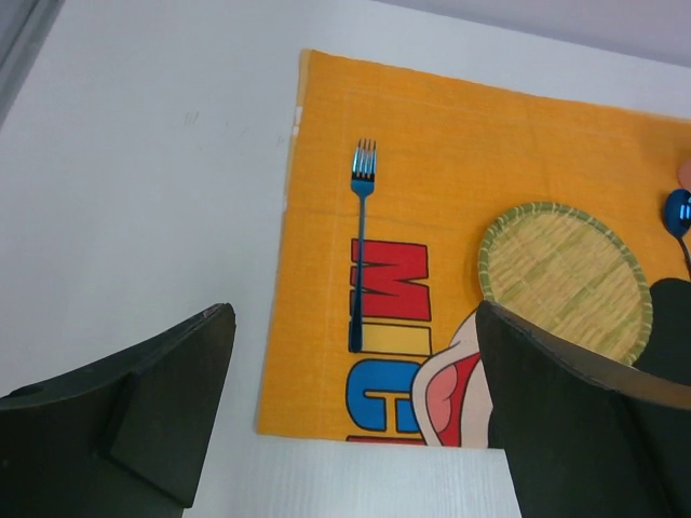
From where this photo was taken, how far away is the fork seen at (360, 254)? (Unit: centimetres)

39.5 cm.

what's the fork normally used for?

It's used for picking up and eating food.

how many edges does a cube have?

A cube has 12 edges.

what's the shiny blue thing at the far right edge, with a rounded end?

It's a blue metal spoon, partly cut off by the edge of the photo.

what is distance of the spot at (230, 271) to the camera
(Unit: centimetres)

36.7 cm.

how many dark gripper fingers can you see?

There are two gripper fingers in view.

